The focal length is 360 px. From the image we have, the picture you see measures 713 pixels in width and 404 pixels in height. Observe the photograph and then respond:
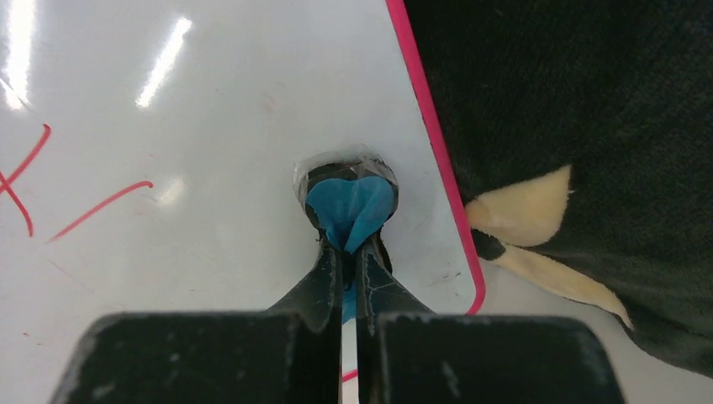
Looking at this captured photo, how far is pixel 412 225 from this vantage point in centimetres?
16.9

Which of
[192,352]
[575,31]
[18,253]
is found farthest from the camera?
[18,253]

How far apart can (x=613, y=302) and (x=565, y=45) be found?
5.74 inches

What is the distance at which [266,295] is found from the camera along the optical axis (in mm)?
172

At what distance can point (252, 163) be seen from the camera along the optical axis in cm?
14.4

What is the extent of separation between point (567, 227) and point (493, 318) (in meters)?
0.13

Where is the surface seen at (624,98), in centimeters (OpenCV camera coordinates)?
(8.0, -3.1, 10.7)

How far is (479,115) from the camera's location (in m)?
0.13

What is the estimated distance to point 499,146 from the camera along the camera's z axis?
0.448 ft

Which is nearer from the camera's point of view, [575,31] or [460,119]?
[575,31]

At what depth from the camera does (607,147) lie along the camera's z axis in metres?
0.12

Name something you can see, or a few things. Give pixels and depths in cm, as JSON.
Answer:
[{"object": "whiteboard", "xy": [210, 109], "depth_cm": 12.9}, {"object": "cushion", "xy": [588, 109], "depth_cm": 11.4}, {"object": "small blue eraser", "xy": [351, 200], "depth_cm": 12.7}]

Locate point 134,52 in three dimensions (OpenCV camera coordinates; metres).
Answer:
(-0.069, -0.047, 0.113)

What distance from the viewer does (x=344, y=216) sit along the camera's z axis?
12.8 centimetres

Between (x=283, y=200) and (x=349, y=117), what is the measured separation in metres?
0.04

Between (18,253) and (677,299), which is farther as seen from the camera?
(677,299)

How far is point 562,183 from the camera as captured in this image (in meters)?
0.13

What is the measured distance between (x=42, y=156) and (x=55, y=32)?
0.04 m
